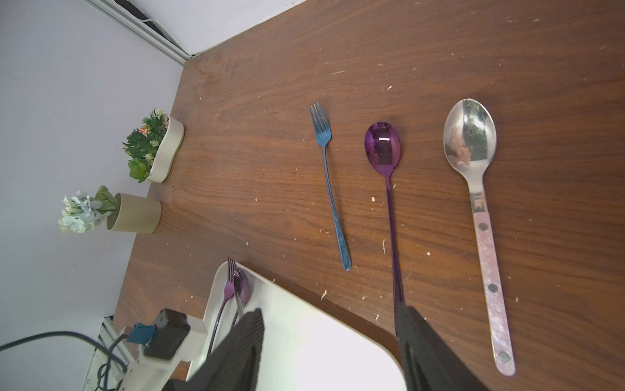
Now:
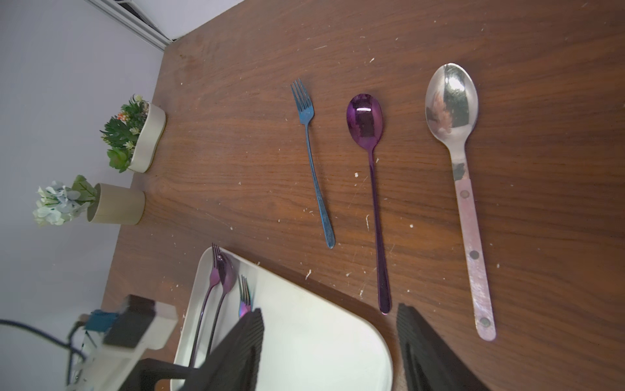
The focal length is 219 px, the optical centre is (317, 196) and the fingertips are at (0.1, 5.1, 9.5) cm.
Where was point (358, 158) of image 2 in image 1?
[375, 182]
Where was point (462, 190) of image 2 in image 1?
[481, 222]
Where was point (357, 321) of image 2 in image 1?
[372, 345]
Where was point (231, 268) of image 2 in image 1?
[247, 284]
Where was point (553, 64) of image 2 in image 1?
[572, 102]
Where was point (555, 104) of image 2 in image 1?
[574, 142]
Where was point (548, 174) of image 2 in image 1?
[567, 211]
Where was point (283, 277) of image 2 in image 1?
[297, 296]
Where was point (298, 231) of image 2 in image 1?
[314, 251]
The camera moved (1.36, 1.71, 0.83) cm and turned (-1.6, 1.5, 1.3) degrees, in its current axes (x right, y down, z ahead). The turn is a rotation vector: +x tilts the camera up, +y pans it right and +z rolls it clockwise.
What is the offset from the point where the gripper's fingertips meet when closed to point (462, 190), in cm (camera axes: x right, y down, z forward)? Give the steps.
Same point in image 1: (481, 222)
Lens distortion: small, but non-square pixels can throw off triangulation
Depth by eye ≈ 18.1 cm
Right of the camera = (x - centre x) * depth / focal length = (462 - 317) * 18.1 / 219 = 12.0 cm
Down from the camera = (y - centre y) * depth / focal length = (190 - 196) * 18.1 / 219 = -0.5 cm
Offset = (right, down, depth) - fingertips = (12.0, -0.5, 18.1) - (0.1, 5.1, 9.5) = (11.9, -5.6, 8.6) cm
Would the fingertips close on that exact spot? no
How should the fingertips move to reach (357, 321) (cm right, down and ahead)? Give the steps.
Same point in image 1: (372, 345)
Lens distortion: small, but non-square pixels can throw off triangulation
Depth by eye ≈ 20.8 cm
Right of the camera ≈ 3.8 cm
Down from the camera ≈ 11.1 cm
Offset = (right, down, depth) - fingertips = (3.8, 11.1, 20.8) - (0.1, 5.1, 9.5) = (3.7, 6.0, 11.3) cm
Would the fingertips close on that exact spot? no
